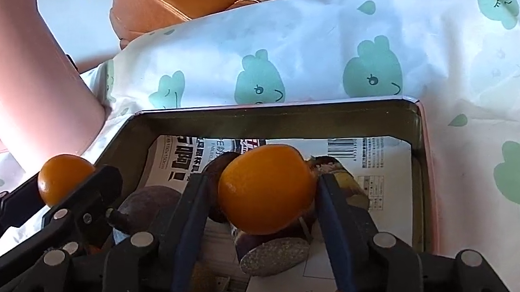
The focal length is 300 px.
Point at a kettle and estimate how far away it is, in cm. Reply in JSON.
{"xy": [10, 62], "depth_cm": 23.0}
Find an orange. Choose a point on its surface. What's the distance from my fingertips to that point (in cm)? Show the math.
Where the fingertips would meet: pixel (262, 186), depth ≈ 12.9 cm
Orange: pixel (269, 185), depth ≈ 10.6 cm
Ahead = object depth - fingertip depth = 10.6 - 12.9 = -2.3 cm
Right of the fingertips ≈ 0.2 cm
Down from the fingertips ≈ -0.7 cm
Straight-line distance = √(ahead² + right² + down²) = √((-2.3)² + 0.2² + (-0.7)²) = 2.4 cm
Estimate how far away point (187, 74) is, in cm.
28.0
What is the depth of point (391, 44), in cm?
20.3
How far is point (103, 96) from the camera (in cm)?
35.4
